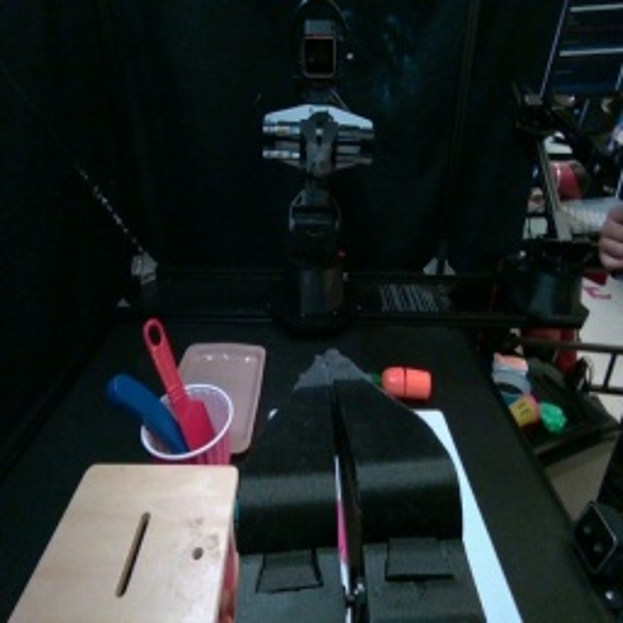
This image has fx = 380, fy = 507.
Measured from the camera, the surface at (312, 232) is 64 centimetres away.
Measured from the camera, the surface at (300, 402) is 10 centimetres away.
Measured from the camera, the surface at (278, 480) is 7 centimetres away.
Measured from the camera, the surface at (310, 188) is 64 centimetres away.
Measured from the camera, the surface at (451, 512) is 7 centimetres away.
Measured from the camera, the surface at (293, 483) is 7 centimetres away.
